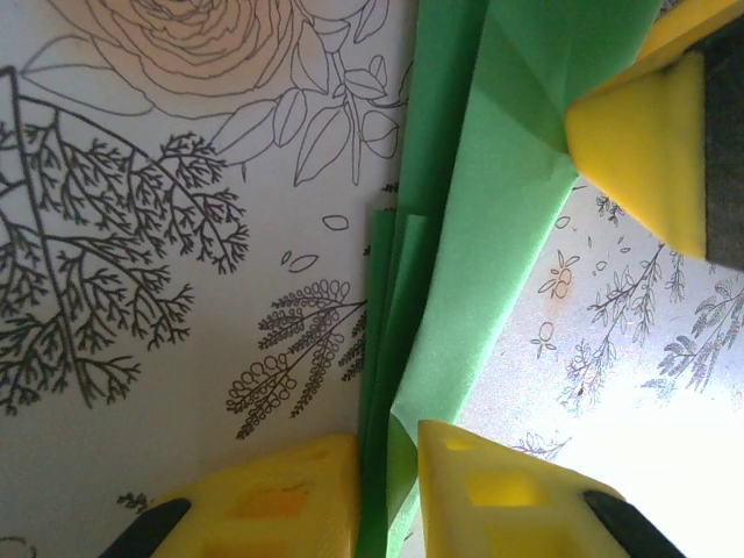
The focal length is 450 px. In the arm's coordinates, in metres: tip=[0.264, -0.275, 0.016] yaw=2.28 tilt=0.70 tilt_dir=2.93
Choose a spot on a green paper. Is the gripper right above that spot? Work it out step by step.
Green paper: pixel (546, 51)
Where the gripper would land: (384, 445)
Offset right in the image ≈ 0.037 m
Offset up in the image ≈ 0.084 m
Image right, in the arm's axes = (cos(yaw), sin(yaw)) = (cos(2.28), sin(2.28)) = (-0.651, 0.759)
Image up, in the arm's axes = (-sin(yaw), cos(yaw)) = (-0.759, -0.651)
Move = offset right × image right + offset up × image up = 0.037 × (-0.651, 0.759) + 0.084 × (-0.759, -0.651) = (-0.088, -0.027) m
Goal = tip + move = (0.264, -0.275) + (-0.088, -0.027) = (0.176, -0.302) m
Distance to move = √((-0.088)² + (-0.027)²) = 0.092 m
Lined up (within 0.02 m)? 0.092 ≥ 0.02, so no
